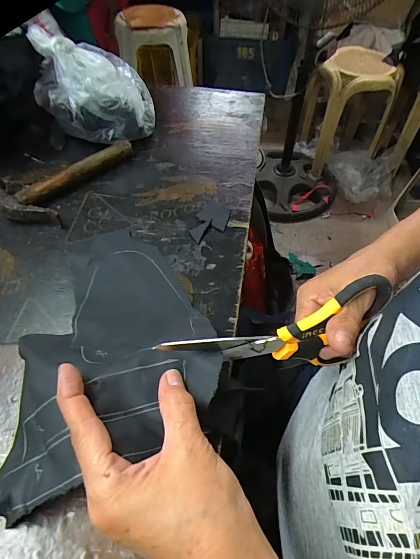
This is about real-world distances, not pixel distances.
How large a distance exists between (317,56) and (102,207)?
3.215ft

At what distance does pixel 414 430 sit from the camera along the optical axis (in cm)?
18.2

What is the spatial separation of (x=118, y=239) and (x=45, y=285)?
0.303 feet

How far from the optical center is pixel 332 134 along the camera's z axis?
1.421 metres

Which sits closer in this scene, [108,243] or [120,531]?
[120,531]

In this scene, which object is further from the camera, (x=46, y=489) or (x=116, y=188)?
(x=116, y=188)

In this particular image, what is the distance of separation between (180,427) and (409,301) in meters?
0.158

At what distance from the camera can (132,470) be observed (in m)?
0.182

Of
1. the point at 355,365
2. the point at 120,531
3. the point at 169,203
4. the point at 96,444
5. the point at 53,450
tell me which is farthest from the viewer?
the point at 169,203

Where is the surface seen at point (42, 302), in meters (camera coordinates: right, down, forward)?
(-0.168, 0.023, 0.342)

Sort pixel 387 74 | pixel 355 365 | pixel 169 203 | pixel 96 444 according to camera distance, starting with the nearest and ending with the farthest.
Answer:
pixel 96 444
pixel 355 365
pixel 169 203
pixel 387 74

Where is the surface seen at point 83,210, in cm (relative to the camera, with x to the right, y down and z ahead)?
(-15.8, -8.6, 42.6)

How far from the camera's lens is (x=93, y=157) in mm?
452

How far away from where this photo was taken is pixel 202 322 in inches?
11.76

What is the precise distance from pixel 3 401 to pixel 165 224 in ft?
0.792

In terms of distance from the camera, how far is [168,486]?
0.175 meters

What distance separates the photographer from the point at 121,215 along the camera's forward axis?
0.419 m

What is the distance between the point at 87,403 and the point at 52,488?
0.051 meters

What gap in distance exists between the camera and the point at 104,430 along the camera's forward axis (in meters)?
0.199

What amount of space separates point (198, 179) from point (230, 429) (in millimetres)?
321

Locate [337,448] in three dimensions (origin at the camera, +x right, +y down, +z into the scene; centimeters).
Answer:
(8.9, 11.8, 23.7)

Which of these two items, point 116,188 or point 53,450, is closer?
point 53,450

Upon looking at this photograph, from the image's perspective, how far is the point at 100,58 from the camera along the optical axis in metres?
0.479
